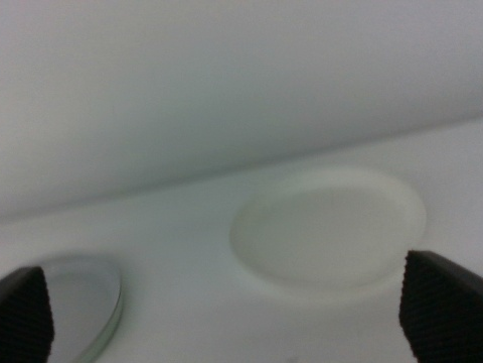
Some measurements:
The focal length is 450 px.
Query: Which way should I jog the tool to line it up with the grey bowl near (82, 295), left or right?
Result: Left.
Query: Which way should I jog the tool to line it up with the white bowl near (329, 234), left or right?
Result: Right.
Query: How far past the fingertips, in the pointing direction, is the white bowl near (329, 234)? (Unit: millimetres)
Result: 313mm.
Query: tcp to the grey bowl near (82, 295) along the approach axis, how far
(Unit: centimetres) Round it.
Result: 28cm.
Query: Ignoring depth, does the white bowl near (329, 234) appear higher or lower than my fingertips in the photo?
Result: Higher.
